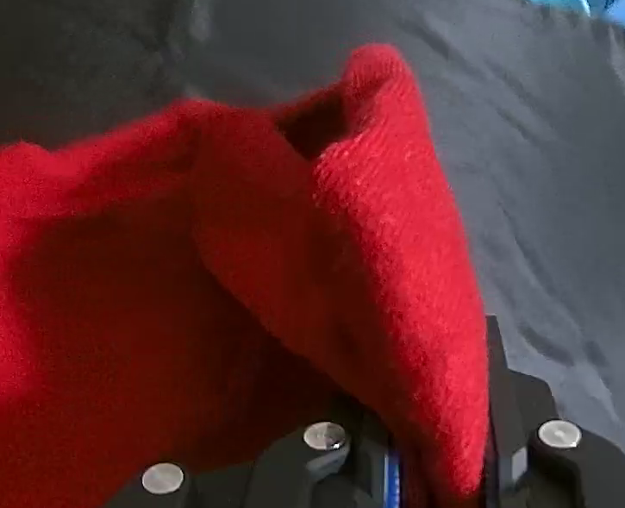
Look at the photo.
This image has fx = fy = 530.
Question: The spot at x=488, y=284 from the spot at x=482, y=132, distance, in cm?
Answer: 9.3 cm

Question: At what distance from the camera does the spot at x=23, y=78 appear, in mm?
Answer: 225 mm

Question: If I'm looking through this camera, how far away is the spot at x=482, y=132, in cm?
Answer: 29.5 cm

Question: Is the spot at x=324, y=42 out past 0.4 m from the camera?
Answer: nope

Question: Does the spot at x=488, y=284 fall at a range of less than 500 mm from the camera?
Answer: yep

